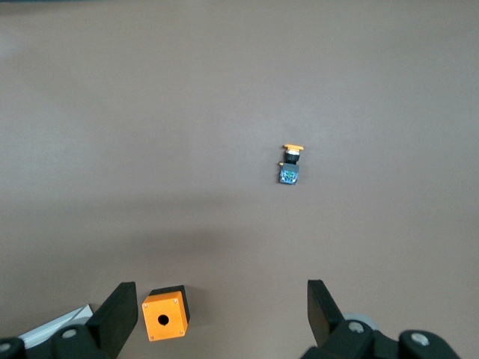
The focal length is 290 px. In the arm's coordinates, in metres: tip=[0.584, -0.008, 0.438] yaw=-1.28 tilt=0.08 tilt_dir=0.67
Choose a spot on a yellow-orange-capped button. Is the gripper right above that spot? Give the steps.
Yellow-orange-capped button: at (290, 164)
Where the gripper would land: (240, 200)
Offset right in the picture ≈ 0.100 m
Offset up in the picture ≈ 0.072 m
Picture right, in the arm's axes = (cos(yaw), sin(yaw)) = (cos(-1.28), sin(-1.28)) = (0.287, -0.958)
Picture up, in the arm's axes = (-sin(yaw), cos(yaw)) = (0.958, 0.287)
Move = offset right × picture right + offset up × picture up = 0.100 × (0.287, -0.958) + 0.072 × (0.958, 0.287) = (0.098, -0.075) m
New position = tip + move = (0.584, -0.008) + (0.098, -0.075) = (0.682, -0.083) m
Distance to move = √(0.098² + (-0.075)²) = 0.123 m
Lined up (within 0.02 m)? 0.123 ≥ 0.02, so no
